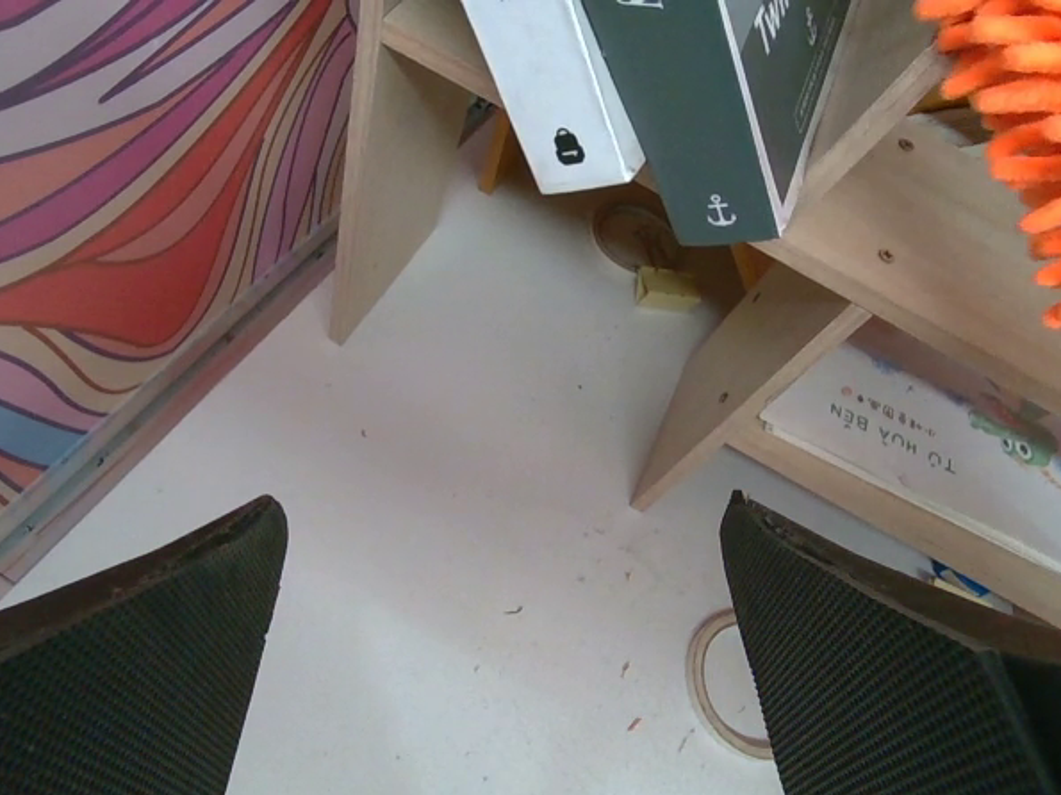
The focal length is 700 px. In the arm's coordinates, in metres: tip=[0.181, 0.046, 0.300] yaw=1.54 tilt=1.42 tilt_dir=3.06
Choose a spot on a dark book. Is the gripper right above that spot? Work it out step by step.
Dark book: at (721, 79)
Where the gripper would land: (363, 714)
Gap right in the image ~ 0.065 m
Gap up in the image ~ 0.144 m
Image right, in the arm's axes = (cos(yaw), sin(yaw)) = (cos(1.54), sin(1.54)) = (0.031, 1.000)
Image up, in the arm's axes = (-sin(yaw), cos(yaw)) = (-1.000, 0.031)
Move = gap right * image right + gap up * image up = 0.065 * (0.031, 1.000) + 0.144 * (-1.000, 0.031) = (-0.142, 0.069) m
Target = tip + move = (0.181, 0.046) + (-0.142, 0.069) = (0.039, 0.115) m
Length of the move = sqrt((-0.142)**2 + 0.069**2) = 0.158 m
Lined up (within 0.02 m)? 0.158 >= 0.02, so no
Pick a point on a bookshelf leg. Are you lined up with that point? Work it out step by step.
Bookshelf leg: at (789, 321)
Where the gripper would land: (363, 714)
Gap right in the image ~ 0.193 m
Gap up in the image ~ 0.180 m
Image right, in the arm's axes = (cos(yaw), sin(yaw)) = (cos(1.54), sin(1.54)) = (0.031, 1.000)
Image up, in the arm's axes = (-sin(yaw), cos(yaw)) = (-1.000, 0.031)
Move = gap right * image right + gap up * image up = 0.193 * (0.031, 1.000) + 0.180 * (-1.000, 0.031) = (-0.174, 0.199) m
Target = tip + move = (0.181, 0.046) + (-0.174, 0.199) = (0.007, 0.245) m
Length of the move = sqrt((-0.174)**2 + 0.199**2) = 0.264 m
Lined up (within 0.02 m)? 0.264 >= 0.02, so no
